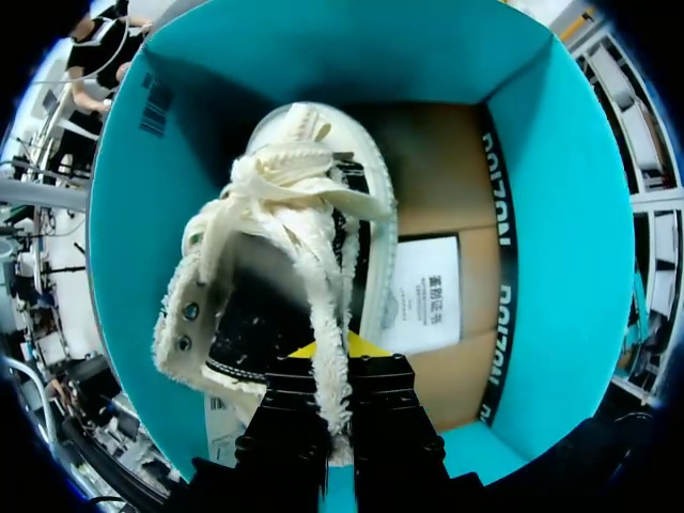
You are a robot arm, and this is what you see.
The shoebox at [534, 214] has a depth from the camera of 13.7cm.
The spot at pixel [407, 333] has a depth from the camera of 19.8cm.
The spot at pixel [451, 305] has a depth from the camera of 19.6cm.
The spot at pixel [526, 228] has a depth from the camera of 14.9cm.
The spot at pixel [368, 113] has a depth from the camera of 19.1cm.
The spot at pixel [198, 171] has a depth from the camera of 13.7cm.
